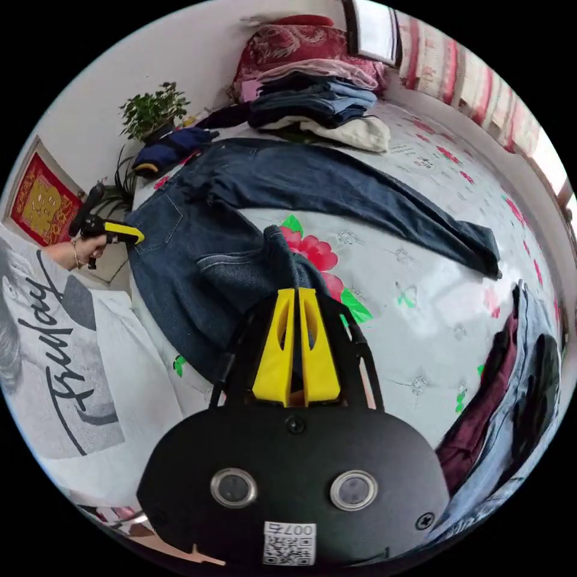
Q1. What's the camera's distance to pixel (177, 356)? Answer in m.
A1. About 0.285 m

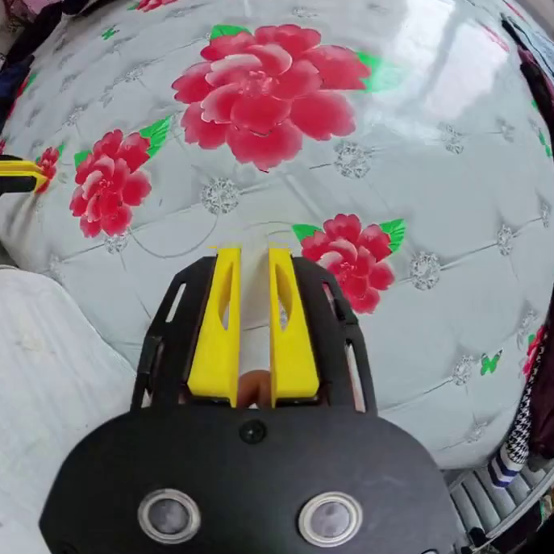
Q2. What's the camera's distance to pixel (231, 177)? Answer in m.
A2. About 0.208 m

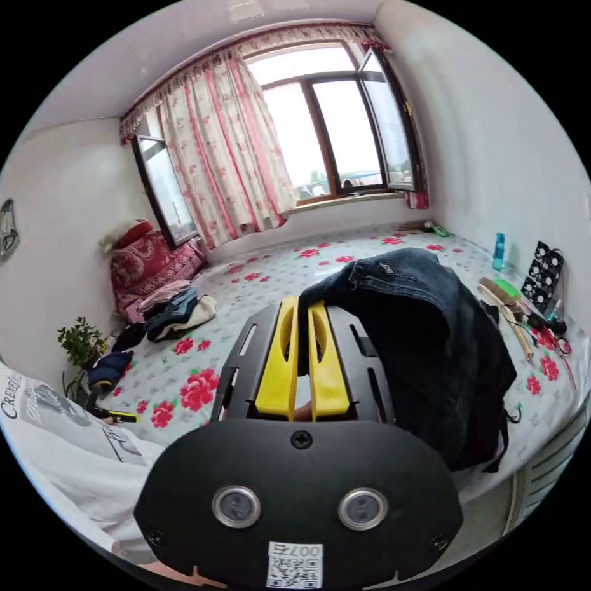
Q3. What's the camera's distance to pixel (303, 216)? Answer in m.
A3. About 1.933 m

